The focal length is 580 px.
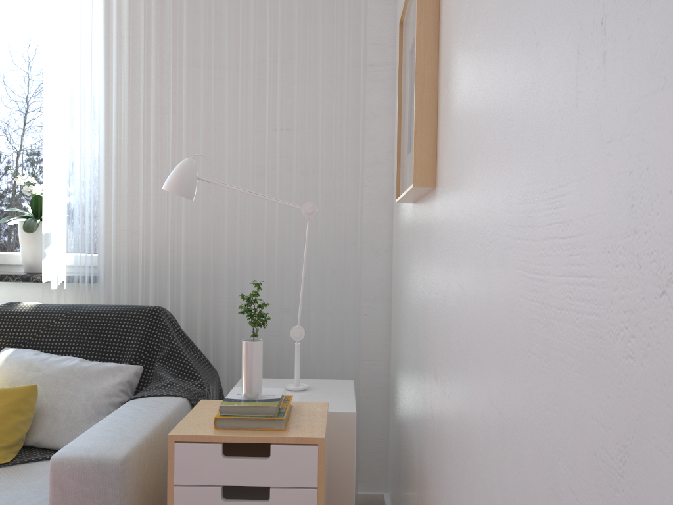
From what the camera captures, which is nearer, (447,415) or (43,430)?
(447,415)

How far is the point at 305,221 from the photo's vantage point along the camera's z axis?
2296mm

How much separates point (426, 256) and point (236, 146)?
3.85ft

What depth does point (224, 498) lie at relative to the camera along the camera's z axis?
4.69ft

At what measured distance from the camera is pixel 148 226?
230 cm

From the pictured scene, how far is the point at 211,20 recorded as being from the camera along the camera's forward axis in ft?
7.48

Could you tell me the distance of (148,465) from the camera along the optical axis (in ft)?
4.67

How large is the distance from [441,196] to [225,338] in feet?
4.56

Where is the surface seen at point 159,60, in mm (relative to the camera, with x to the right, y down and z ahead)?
(-695, -791, 2285)

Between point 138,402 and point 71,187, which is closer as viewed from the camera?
point 138,402

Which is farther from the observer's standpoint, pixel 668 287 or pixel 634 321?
pixel 634 321

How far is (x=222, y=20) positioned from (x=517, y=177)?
1935 millimetres

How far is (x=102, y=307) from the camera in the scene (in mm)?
2091

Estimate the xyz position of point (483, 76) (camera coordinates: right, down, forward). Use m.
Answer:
(0.21, -0.27, 0.84)

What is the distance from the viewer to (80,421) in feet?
5.57

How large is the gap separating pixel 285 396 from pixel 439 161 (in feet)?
2.39

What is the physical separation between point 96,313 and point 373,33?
1522 millimetres

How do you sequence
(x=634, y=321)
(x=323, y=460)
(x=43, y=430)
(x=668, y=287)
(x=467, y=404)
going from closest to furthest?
1. (x=668, y=287)
2. (x=634, y=321)
3. (x=467, y=404)
4. (x=323, y=460)
5. (x=43, y=430)

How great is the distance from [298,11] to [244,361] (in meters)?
1.52

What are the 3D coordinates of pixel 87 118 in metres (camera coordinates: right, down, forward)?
(-0.99, -0.57, 2.32)

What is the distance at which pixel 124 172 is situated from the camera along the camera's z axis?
2.31 metres

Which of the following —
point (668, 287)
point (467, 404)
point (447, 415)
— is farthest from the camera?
point (447, 415)

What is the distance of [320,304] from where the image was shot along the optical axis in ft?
7.65
